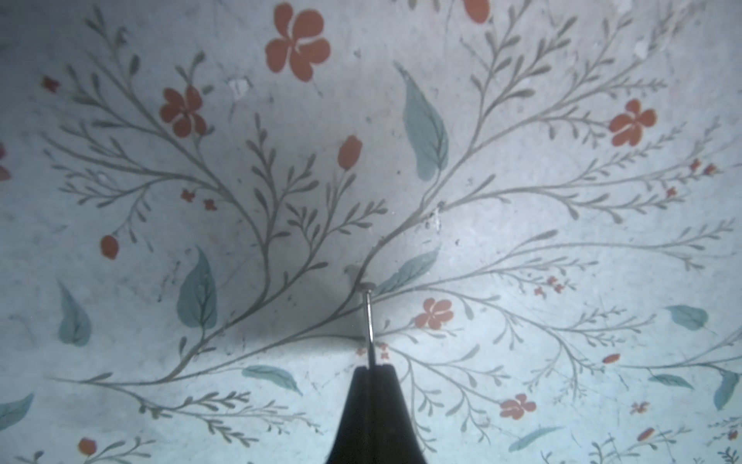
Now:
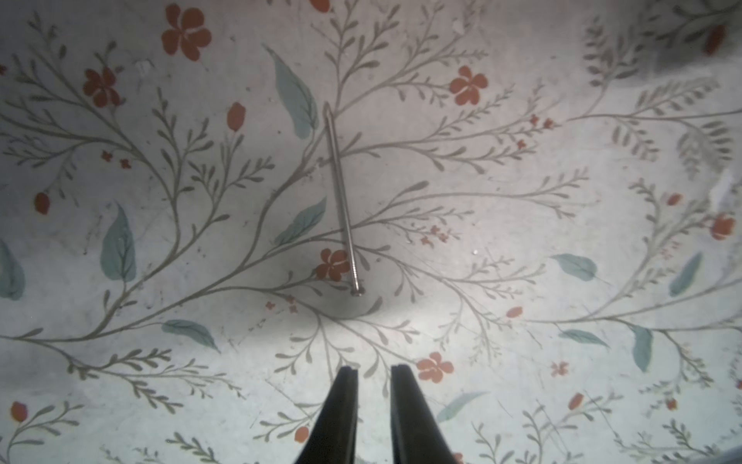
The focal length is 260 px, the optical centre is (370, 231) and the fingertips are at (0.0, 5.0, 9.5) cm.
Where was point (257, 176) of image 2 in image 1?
[365, 221]
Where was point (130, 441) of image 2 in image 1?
out of view
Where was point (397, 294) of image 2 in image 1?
[496, 342]
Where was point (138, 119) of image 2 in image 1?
[228, 153]
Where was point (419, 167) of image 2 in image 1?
[551, 214]
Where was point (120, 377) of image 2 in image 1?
[195, 416]
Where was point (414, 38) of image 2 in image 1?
[584, 61]
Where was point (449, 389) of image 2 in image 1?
[527, 424]
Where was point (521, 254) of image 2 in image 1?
[635, 304]
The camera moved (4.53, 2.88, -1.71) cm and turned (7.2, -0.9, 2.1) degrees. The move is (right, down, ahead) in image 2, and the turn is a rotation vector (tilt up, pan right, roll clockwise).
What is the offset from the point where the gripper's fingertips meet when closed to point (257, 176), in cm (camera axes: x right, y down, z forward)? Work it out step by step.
Same point in image 1: (365, 221)
Lens distortion: small
With the camera's turn undone = (365, 221) rotated by (-7.2, 0.9, -2.1) degrees = (369, 254)
Disparity in x = 369 - 257 = 112 px
Pixels from centre = 369 - 370 = -1 px
Depth = (focal length * move right - pixels from centre * move ahead) / disparity = (260 * 4.53 - (-1) * (-1.71)) / 112 = (1177.8 - 1.71) / 112 = 1176.09 / 112 = 10.5 cm
Right of the camera = (x - centre x) * depth / focal length = (257 - 370) * 10.5 / 260 = -4.6 cm
Down from the camera = (y - centre y) * depth / focal length = (176 - 231) * 10.5 / 260 = -2.2 cm
From the fingertips = (right, down, depth) - fingertips = (-4.6, -2.2, 10.5) - (0.0, 5.0, 9.5) = (-4.6, -7.2, 1.0) cm
Would closing now pinch that exact spot? no
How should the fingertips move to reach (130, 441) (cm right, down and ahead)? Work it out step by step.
Same point in image 1: out of view, so can't triangulate
Depth by eye ~ 13.1 cm
Right of the camera ~ -12.2 cm
Down from the camera ~ 9.9 cm
From the fingertips = (right, down, depth) - fingertips = (-12.2, 9.9, 13.1) - (0.0, 5.0, 9.5) = (-12.2, 4.9, 3.6) cm
Would closing now pinch that exact spot? no
